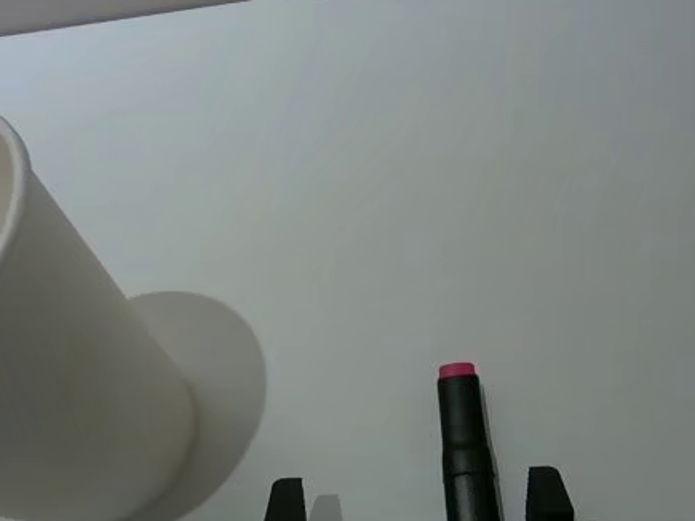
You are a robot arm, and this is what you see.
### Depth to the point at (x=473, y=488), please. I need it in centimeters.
Around 17.8 cm

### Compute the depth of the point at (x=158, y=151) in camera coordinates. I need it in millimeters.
Around 314 mm

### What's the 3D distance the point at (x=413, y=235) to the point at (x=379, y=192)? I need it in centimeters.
Around 2.7 cm

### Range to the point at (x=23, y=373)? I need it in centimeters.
Around 13.8 cm

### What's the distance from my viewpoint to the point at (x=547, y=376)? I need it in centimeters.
Around 21.2 cm

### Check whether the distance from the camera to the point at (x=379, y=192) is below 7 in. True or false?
False

